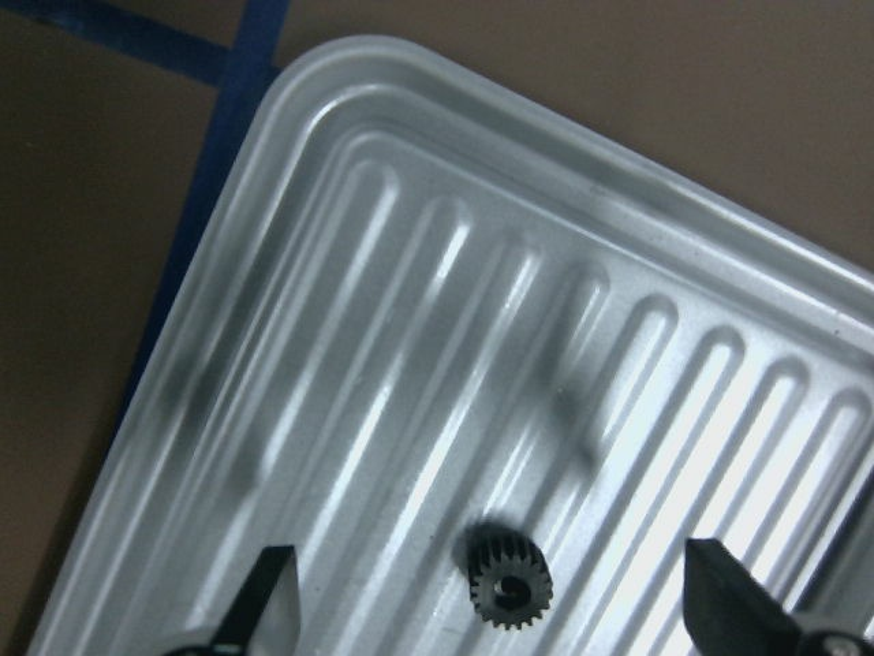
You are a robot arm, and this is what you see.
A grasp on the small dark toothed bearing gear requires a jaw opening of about 2.1 cm.
